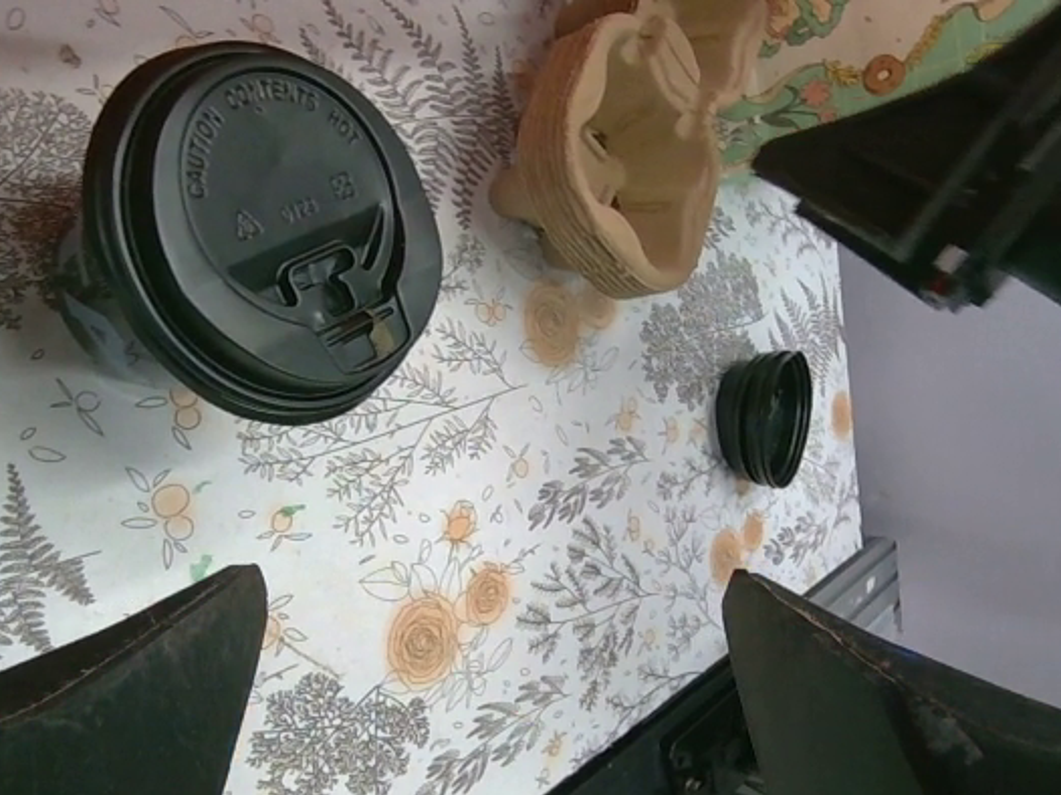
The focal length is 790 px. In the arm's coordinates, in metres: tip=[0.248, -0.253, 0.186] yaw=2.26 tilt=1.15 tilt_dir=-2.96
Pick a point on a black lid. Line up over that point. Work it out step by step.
Black lid: at (261, 231)
Going straight down, the gripper lands at: (135, 559)
Error right in the picture ≈ -0.017 m (as if seen from straight overhead; perspective puts the point's pixel right of the landing spot)
Error up in the picture ≈ 0.078 m
Picture right, in the arm's axes = (cos(yaw), sin(yaw)) = (cos(2.26), sin(2.26)) = (-0.636, 0.772)
Picture up, in the arm's axes = (-sin(yaw), cos(yaw)) = (-0.772, -0.636)
Move = error right × picture right + error up × picture up = -0.017 × (-0.636, 0.772) + 0.078 × (-0.772, -0.636) = (-0.049, -0.063) m
New position = tip + move = (0.248, -0.253) + (-0.049, -0.063) = (0.199, -0.316) m
Length of the move = √((-0.049)² + (-0.063)²) = 0.080 m
Lined up before the move (within 0.02 m)? 0.080 ≥ 0.02, so no
